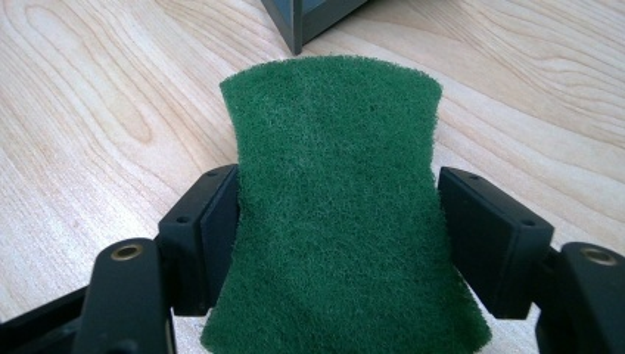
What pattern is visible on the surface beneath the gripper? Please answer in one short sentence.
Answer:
The surface displays a light wood-grain pattern.
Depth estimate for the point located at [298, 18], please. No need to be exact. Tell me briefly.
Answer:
Looks like 127 mm.
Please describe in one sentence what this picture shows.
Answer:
A green, fibrous pad is positioned between two black gripper fingers above a light wood-grain surface, with part of a dark object visible at the top.
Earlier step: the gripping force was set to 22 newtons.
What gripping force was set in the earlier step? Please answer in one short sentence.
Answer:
The gripping force was set to 22 newtons.
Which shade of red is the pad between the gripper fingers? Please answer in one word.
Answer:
Green.
